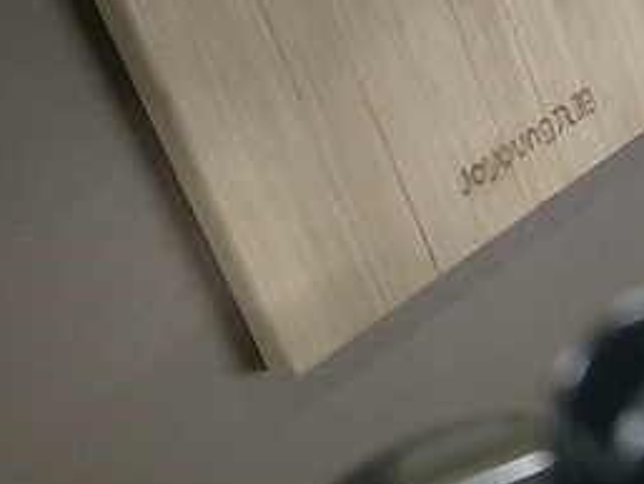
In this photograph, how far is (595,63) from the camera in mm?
423

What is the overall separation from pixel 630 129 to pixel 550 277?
0.212 ft

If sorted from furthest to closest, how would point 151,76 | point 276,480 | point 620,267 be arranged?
point 620,267
point 276,480
point 151,76

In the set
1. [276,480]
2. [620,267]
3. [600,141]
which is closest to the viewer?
[276,480]

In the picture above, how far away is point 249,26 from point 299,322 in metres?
0.093

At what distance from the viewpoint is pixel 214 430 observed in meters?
0.372

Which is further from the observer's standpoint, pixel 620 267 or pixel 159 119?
pixel 620 267

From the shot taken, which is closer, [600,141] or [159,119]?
[159,119]

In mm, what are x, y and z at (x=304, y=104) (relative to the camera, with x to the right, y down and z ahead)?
(-6, -43, 362)

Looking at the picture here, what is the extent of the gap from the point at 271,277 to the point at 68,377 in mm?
66

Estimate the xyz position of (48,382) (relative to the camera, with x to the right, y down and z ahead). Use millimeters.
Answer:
(-78, 40, 343)

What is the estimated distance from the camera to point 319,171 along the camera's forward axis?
0.366m

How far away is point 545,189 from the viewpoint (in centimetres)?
41.4

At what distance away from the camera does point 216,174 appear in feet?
1.141

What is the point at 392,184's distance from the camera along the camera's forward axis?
1.248ft

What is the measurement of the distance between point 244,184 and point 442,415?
0.122m

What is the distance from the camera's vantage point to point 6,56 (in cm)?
32.9

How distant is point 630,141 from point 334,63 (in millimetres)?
153

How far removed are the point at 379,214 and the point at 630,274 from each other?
0.137 m

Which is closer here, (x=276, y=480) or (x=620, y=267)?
(x=276, y=480)

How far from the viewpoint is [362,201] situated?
375 mm

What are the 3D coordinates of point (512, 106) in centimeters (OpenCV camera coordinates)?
(6.7, -4.8, 40.4)

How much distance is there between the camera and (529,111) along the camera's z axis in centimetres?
40.9
